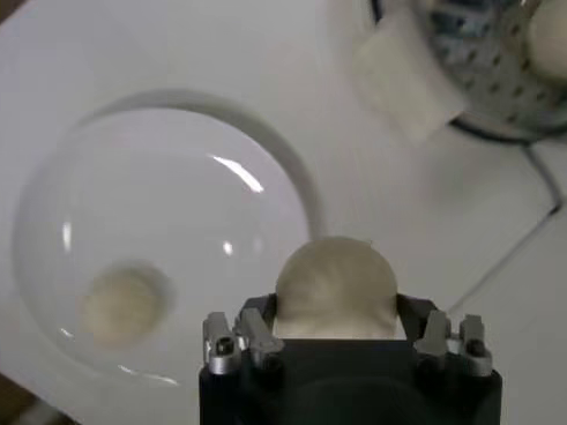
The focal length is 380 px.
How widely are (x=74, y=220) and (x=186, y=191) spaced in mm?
125

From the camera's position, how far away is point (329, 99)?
448mm

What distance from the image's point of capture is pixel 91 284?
18.12 inches

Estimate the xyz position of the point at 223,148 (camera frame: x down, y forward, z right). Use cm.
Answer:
(-7.2, 43.2, -6.6)

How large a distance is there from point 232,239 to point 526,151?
416 mm

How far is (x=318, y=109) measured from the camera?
0.45 meters

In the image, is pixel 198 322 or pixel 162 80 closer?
pixel 162 80

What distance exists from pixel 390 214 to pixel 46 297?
1.386 feet

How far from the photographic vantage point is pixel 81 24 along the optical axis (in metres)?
0.40

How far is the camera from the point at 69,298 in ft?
1.51

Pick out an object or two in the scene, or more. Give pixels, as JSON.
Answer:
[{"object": "cream-white baozi", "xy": [335, 285]}]

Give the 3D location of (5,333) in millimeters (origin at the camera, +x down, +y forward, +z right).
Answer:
(138, 461, -316)

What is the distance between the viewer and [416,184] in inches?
19.07

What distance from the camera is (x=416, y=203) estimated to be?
0.49 metres

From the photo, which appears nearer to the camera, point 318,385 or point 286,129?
point 318,385

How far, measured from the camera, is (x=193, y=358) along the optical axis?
1.632 ft

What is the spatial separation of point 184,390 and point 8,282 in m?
0.24
